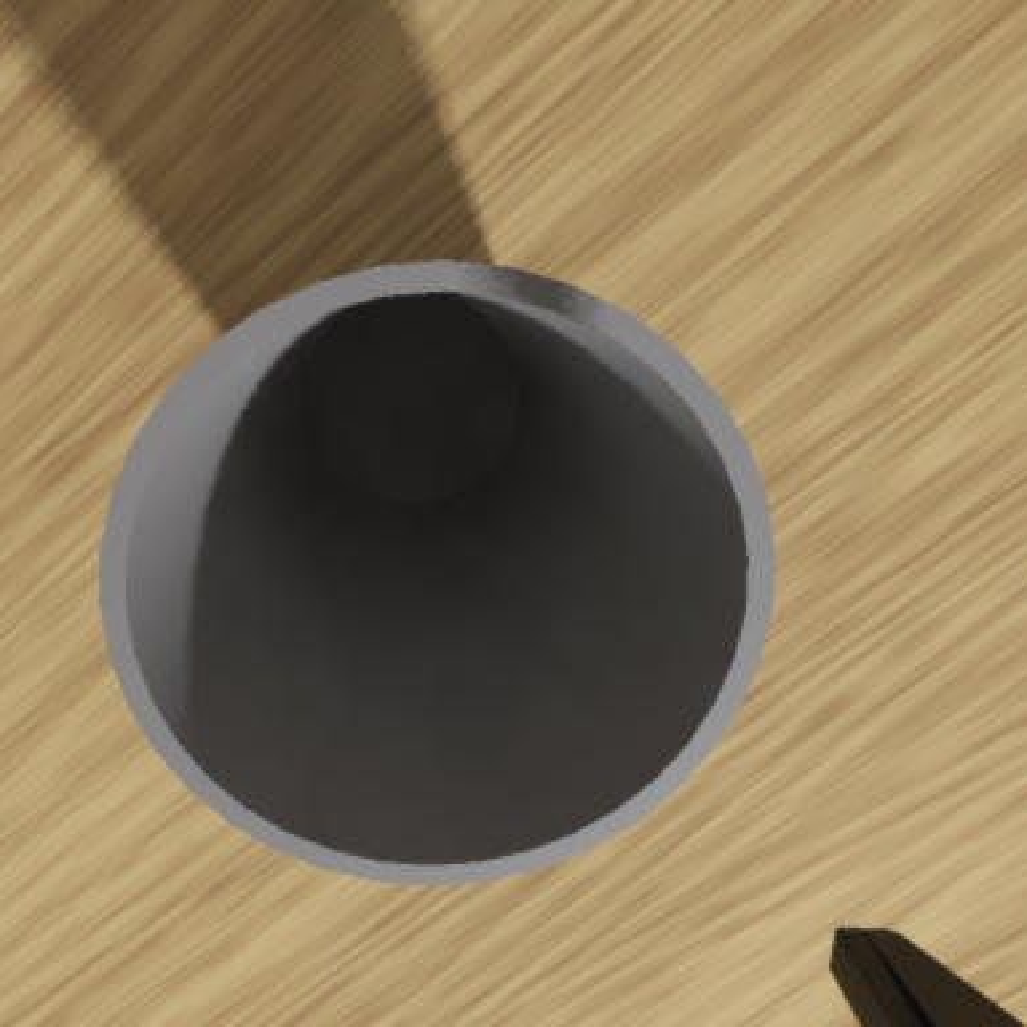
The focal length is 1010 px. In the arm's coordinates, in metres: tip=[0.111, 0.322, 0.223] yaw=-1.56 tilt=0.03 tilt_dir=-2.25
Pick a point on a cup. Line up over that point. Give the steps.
Cup: at (437, 573)
Going straight down, the gripper lands at: (389, 457)
Offset right in the image ≈ 0.009 m
Offset up in the image ≈ -0.014 m
Image right, in the arm's axes = (cos(yaw), sin(yaw)) = (cos(-1.56), sin(-1.56)) = (0.011, -1.000)
Image up, in the arm's axes = (-sin(yaw), cos(yaw)) = (1.000, 0.011)
Move = offset right · image right + offset up · image up = 0.009 · (0.011, -1.000) + (-0.014) · (1.000, 0.011) = (-0.014, -0.009) m
Target = tip + move = (0.111, 0.322) + (-0.014, -0.009) = (0.097, 0.313) m
Length of the move = √((-0.014)² + (-0.009)²) = 0.017 m
Already lined up (within 0.02 m)? 0.017 < 0.02, so yes
